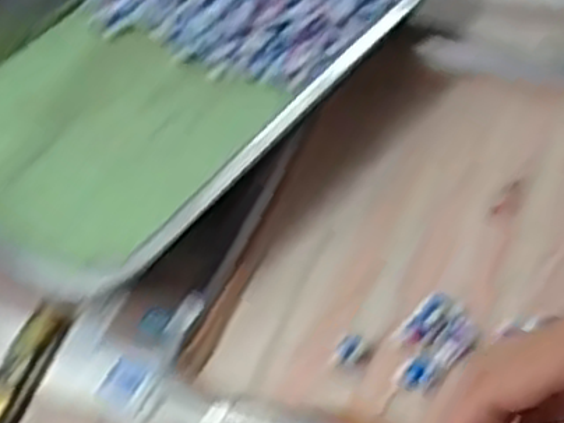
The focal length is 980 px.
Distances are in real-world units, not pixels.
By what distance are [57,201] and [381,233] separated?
19.5 cm

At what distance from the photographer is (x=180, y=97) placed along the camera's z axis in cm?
63.8

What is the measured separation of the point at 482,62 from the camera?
641 millimetres

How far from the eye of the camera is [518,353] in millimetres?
373

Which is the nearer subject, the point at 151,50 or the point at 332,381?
the point at 332,381

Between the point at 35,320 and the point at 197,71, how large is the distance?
0.20m

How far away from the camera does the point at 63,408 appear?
1.750 feet

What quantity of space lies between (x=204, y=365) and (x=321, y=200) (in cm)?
13.1

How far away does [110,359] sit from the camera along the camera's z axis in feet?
1.79

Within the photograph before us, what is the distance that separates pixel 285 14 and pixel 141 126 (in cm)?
12.3

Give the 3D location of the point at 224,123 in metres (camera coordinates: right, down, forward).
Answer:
(-0.036, -0.055, 0.622)

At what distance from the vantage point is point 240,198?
58.8 cm

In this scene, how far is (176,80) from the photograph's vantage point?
2.124ft

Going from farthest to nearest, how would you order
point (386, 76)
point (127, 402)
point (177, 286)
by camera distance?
point (386, 76) → point (177, 286) → point (127, 402)

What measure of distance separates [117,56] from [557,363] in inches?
15.94

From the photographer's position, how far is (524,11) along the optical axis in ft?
2.15

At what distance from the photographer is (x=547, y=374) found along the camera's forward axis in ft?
1.19

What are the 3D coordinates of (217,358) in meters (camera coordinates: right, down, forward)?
(-0.034, 0.077, 0.526)

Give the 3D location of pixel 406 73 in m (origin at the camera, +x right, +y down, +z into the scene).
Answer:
(0.083, -0.092, 0.649)

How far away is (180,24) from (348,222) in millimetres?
190

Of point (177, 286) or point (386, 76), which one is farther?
point (386, 76)

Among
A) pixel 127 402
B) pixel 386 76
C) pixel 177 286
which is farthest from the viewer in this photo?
pixel 386 76
